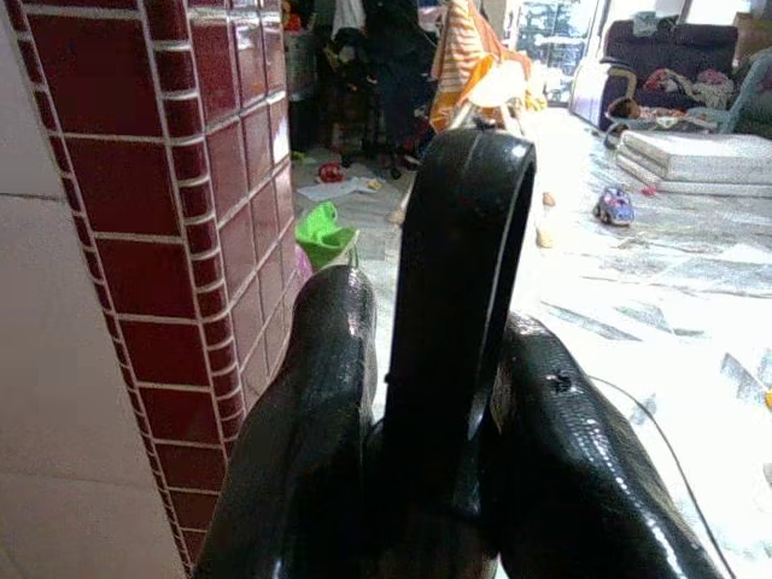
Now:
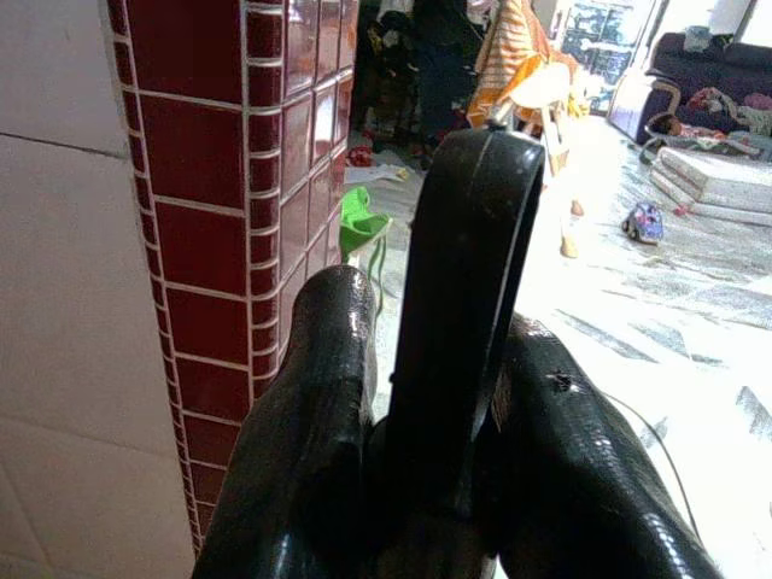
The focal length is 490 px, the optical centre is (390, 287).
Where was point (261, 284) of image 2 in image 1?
[209, 305]
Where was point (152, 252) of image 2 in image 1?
[100, 287]
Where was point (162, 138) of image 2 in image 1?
[92, 177]
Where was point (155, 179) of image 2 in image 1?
[91, 216]
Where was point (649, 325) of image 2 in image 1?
[630, 305]
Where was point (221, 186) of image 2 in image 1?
[155, 216]
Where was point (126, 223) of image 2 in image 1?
[72, 263]
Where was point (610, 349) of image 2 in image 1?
[594, 333]
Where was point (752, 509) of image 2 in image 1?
[745, 472]
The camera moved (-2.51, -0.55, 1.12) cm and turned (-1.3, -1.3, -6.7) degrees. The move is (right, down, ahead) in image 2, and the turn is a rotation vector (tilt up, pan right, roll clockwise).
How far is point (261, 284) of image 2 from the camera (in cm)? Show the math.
Match in image 1: (209, 305)
Lens distortion: small
With the camera's turn undone = (209, 305) rotated by (1.3, 1.3, 6.7) degrees = (221, 273)
Disparity in x = 221 - 261 = -40 px
Pixels from centre = 221 - 390 = -169 px
Depth = (focal length * move right - pixels from centre * move ahead) / disparity = (490 * (-2.51) - (-169) * 1.12) / (-40) = (-1229.9 - (-189.28)) / (-40) = -1040.62 / (-40) = 26.0 cm
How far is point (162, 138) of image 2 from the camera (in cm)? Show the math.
Match in image 1: (92, 177)
Lens distortion: small
With the camera's turn undone = (92, 177) rotated by (1.3, 1.3, 6.7) degrees = (121, 134)
Disparity in x = 121 - 162 = -41 px
Pixels from centre = 121 - 390 = -269 px
Depth = (focal length * move right - pixels from centre * move ahead) / disparity = (490 * (-2.51) - (-269) * 1.12) / (-41) = (-1229.9 - (-301.28)) / (-41) = -928.62 / (-41) = 22.6 cm
